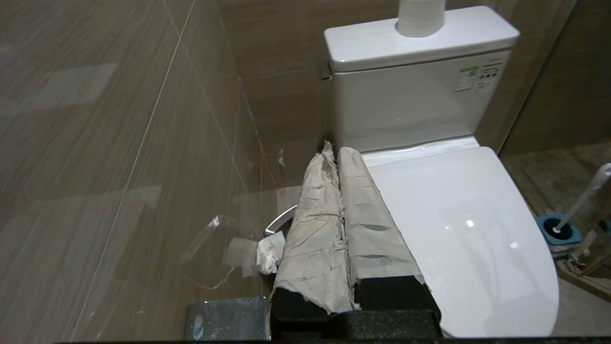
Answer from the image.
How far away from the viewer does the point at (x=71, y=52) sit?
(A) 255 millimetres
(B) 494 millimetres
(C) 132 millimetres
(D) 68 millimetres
A
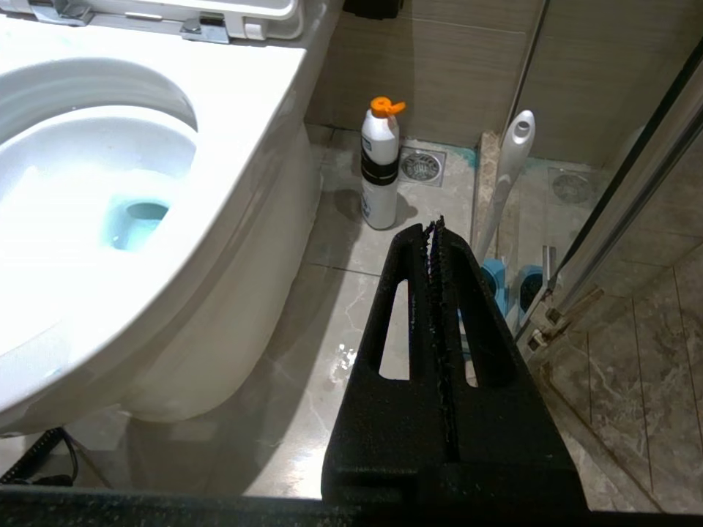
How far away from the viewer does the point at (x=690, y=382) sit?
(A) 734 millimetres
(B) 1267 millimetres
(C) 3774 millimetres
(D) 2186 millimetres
A
